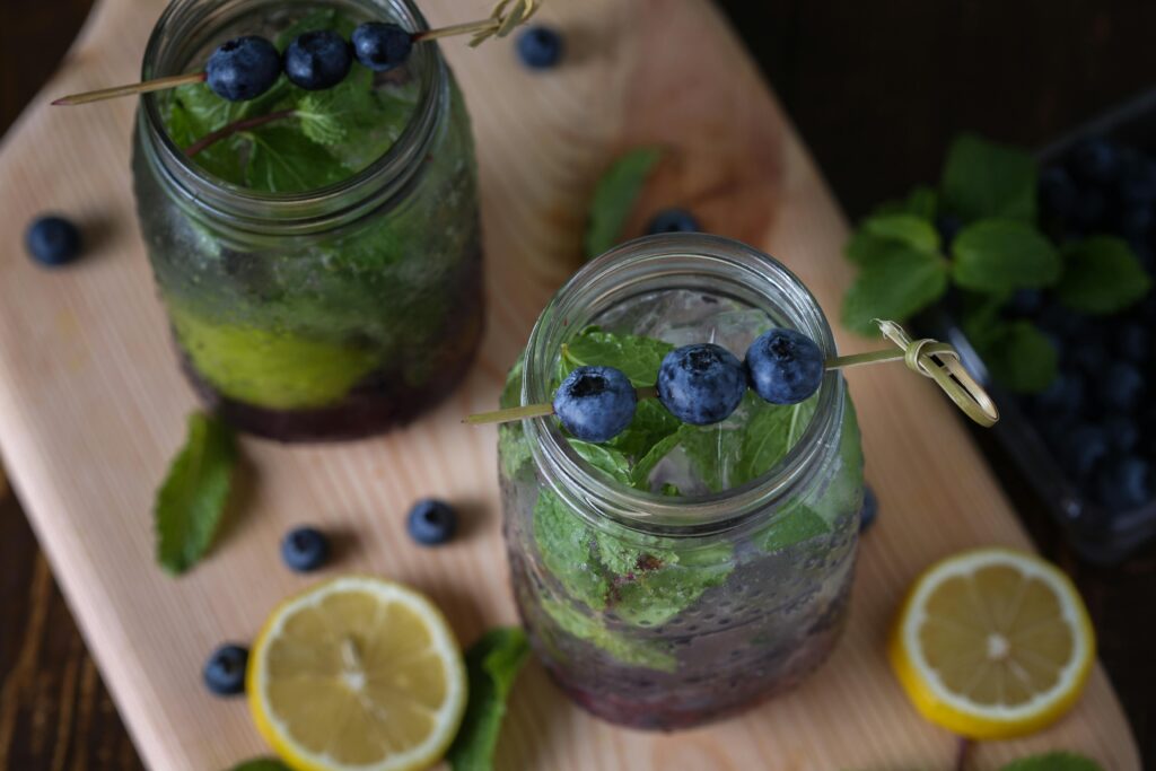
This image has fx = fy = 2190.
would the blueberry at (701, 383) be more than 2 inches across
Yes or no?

No

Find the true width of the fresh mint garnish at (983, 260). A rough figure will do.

3 inches

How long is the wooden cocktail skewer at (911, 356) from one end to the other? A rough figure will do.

4 inches

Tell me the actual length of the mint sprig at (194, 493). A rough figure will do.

2 inches

